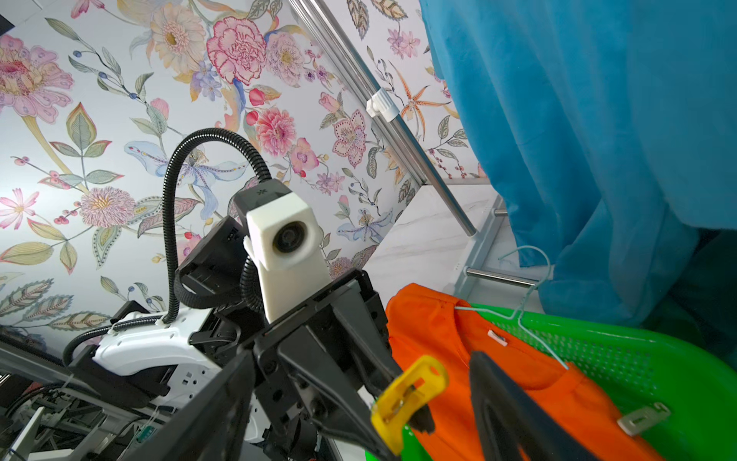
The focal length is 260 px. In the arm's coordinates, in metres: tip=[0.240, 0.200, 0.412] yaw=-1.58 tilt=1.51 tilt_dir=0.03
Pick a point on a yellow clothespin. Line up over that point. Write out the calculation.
Yellow clothespin: at (408, 402)
Where the gripper would land: (403, 403)
Gap right in the picture ≈ 0.001 m
Gap up in the picture ≈ 0.001 m
Picture right, in the arm's axes = (cos(yaw), sin(yaw)) = (cos(-1.58), sin(-1.58)) = (-0.009, -1.000)
Picture up, in the arm's axes = (-sin(yaw), cos(yaw)) = (1.000, -0.009)
Move = gap right · picture right + gap up · picture up = 0.001 · (-0.009, -1.000) + 0.001 · (1.000, -0.009) = (0.001, -0.001) m
Goal = tip + move = (0.240, 0.200) + (0.001, -0.001) = (0.241, 0.199) m
Distance to move = √(0.001² + (-0.001)²) = 0.001 m
Already lined up (within 0.02 m)? 0.001 < 0.02, so yes
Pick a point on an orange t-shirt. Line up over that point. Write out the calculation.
Orange t-shirt: at (441, 332)
Where the gripper would land: (403, 403)
Gap right in the picture ≈ -0.060 m, ignoring height (the point only appears right of the landing spot because of the viewpoint)
Gap up in the picture ≈ 0.221 m
Picture right, in the arm's axes = (cos(yaw), sin(yaw)) = (cos(-1.58), sin(-1.58)) = (-0.009, -1.000)
Picture up, in the arm's axes = (-sin(yaw), cos(yaw)) = (1.000, -0.009)
Move = gap right · picture right + gap up · picture up = -0.060 · (-0.009, -1.000) + 0.221 · (1.000, -0.009) = (0.222, 0.058) m
Goal = tip + move = (0.240, 0.200) + (0.222, 0.058) = (0.462, 0.258) m
Distance to move = √(0.222² + 0.058²) = 0.229 m
Already lined up (within 0.02 m)? 0.229 ≥ 0.02, so no
